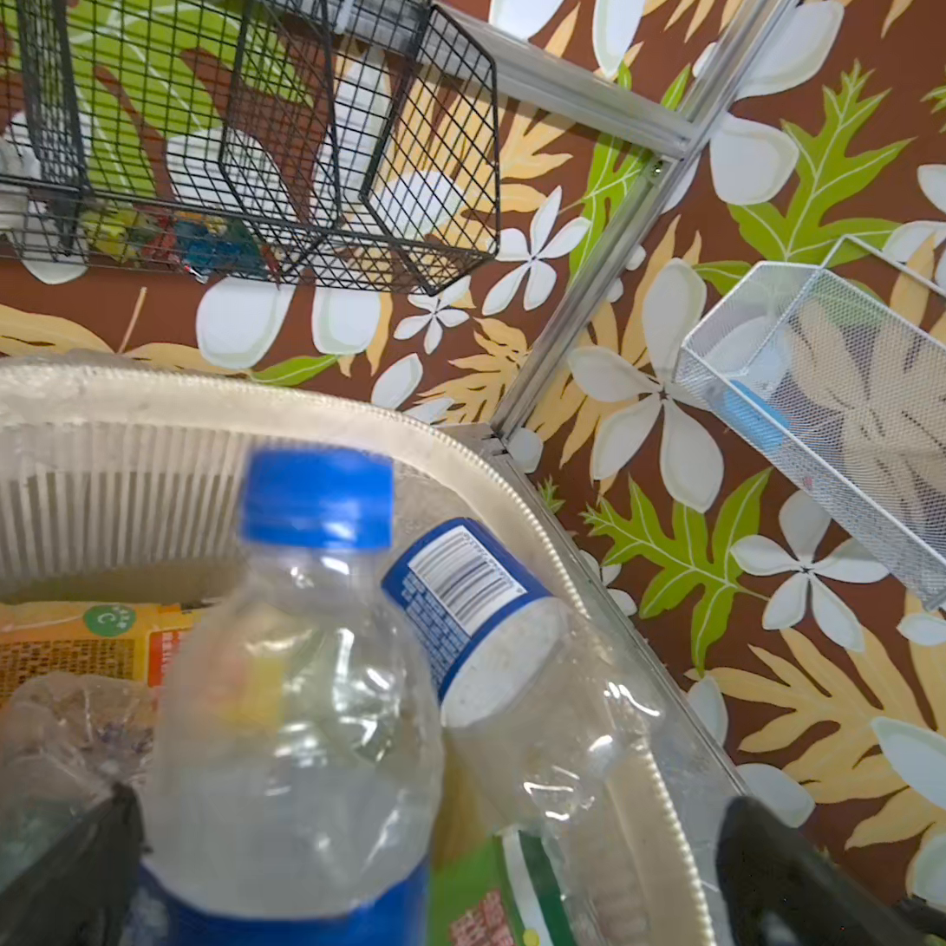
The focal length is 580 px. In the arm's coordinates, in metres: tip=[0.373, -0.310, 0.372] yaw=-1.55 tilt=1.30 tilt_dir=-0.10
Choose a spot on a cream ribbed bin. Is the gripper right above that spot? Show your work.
Cream ribbed bin: at (40, 477)
Spot straight below the gripper: (407, 854)
Offset right in the image ≈ -0.111 m
Offset up in the image ≈ 0.130 m
Image right, in the arm's axes = (cos(yaw), sin(yaw)) = (cos(-1.55), sin(-1.55)) = (0.021, -1.000)
Image up, in the arm's axes = (-sin(yaw), cos(yaw)) = (1.000, 0.021)
Move = offset right · image right + offset up · image up = -0.111 · (0.021, -1.000) + 0.130 · (1.000, 0.021) = (0.128, 0.114) m
New position = tip + move = (0.373, -0.310) + (0.128, 0.114) = (0.501, -0.196) m
Length of the move = √(0.128² + 0.114²) = 0.171 m
Lined up (within 0.02 m)? 0.171 ≥ 0.02, so no
